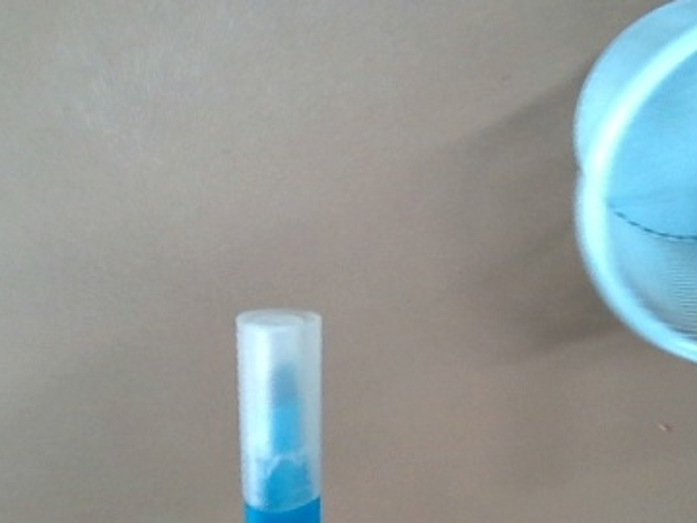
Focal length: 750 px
Prompt: Report the depth value at the blue marker. (Unit: mm) Tell me briefly.
Response: Around 135 millimeters.

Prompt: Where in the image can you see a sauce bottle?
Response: I don't see any sauce bottle in this image.

